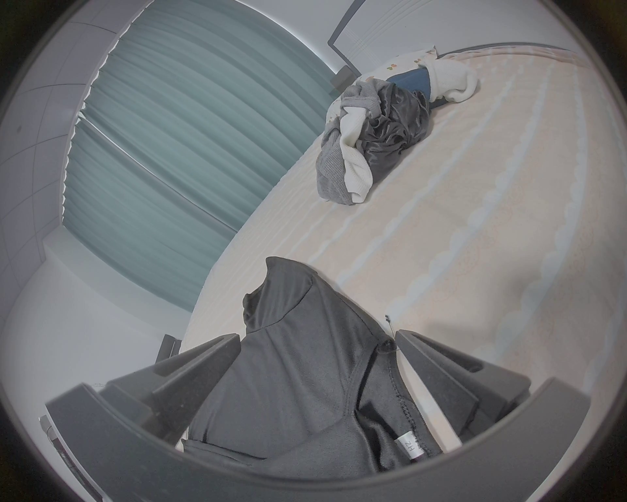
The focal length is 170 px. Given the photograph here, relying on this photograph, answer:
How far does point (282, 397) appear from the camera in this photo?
16.1 centimetres

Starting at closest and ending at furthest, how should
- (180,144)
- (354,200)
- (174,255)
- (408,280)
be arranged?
(408,280) → (354,200) → (180,144) → (174,255)

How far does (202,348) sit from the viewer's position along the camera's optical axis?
0.208ft

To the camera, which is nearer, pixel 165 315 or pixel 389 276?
pixel 389 276

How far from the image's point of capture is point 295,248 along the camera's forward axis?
34.5 centimetres

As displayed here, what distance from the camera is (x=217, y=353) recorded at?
6.6cm

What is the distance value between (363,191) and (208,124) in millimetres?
1629

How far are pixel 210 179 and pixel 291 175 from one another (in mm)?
986

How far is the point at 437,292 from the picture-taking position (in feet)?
0.39

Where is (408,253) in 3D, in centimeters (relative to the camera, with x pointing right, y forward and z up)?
(9.6, 15.7, -0.2)

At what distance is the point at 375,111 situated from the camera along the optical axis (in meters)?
0.21

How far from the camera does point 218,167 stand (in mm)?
1317

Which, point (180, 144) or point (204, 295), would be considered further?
point (180, 144)

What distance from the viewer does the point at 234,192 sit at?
57.90 inches

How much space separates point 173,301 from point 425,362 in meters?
3.02

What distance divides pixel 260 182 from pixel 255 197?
156mm

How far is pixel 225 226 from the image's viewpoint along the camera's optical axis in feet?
5.31

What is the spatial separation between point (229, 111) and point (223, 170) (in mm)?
521

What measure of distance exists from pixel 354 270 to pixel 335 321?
6.4cm

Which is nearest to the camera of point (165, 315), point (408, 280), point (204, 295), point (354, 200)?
point (408, 280)

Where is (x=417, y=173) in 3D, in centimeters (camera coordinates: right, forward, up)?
(14.6, 20.1, 10.8)

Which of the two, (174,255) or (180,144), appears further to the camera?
(174,255)

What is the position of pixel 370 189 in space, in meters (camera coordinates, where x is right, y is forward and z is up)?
(0.095, 0.263, 0.102)
